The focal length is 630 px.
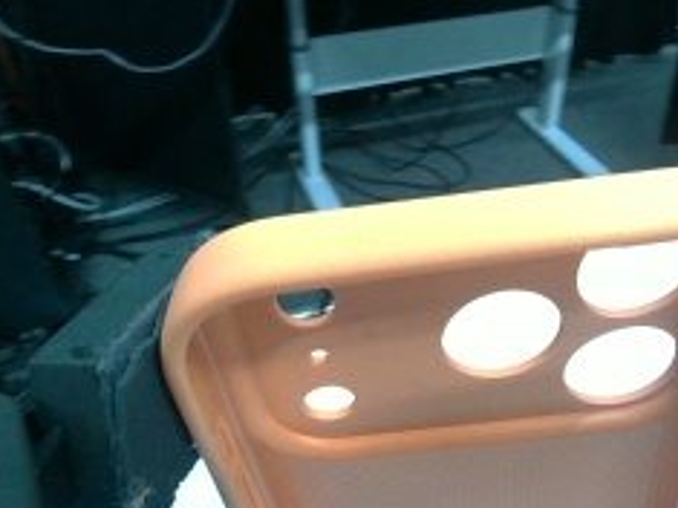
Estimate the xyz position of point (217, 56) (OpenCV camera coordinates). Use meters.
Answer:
(-0.225, -0.375, 1.200)

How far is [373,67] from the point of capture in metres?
1.662

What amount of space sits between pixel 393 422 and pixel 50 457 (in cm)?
4.2

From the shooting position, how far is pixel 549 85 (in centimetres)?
176.3

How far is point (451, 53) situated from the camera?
66.41 inches

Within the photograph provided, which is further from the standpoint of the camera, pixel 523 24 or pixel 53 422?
pixel 523 24

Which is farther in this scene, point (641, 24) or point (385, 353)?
point (641, 24)

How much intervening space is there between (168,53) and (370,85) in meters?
0.622

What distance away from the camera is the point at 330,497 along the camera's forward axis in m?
0.096

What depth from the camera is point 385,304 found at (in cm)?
7.6

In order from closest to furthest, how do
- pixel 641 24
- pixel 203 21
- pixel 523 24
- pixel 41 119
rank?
pixel 203 21 < pixel 41 119 < pixel 523 24 < pixel 641 24

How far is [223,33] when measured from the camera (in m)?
1.163

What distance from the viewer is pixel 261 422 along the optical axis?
0.285ft

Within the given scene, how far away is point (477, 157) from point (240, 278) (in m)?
1.804

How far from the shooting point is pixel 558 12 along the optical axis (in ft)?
5.392

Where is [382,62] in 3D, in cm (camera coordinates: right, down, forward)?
(11.9, -51.7, 165.9)

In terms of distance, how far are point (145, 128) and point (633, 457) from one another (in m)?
1.425

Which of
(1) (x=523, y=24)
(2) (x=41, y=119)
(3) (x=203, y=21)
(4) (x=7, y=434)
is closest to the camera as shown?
(4) (x=7, y=434)

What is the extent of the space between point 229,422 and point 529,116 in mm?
1989

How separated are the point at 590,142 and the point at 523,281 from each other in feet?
6.426

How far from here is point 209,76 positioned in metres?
1.232

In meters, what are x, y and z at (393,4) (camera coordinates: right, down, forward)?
(0.154, -0.690, 1.691)

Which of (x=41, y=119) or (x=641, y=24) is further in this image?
(x=641, y=24)
